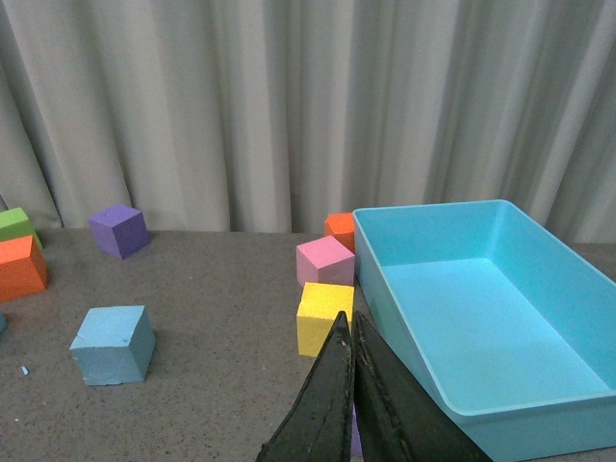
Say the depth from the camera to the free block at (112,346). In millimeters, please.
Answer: About 381 mm
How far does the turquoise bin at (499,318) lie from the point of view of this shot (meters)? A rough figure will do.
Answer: About 0.50 m
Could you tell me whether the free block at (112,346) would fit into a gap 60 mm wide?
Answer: No
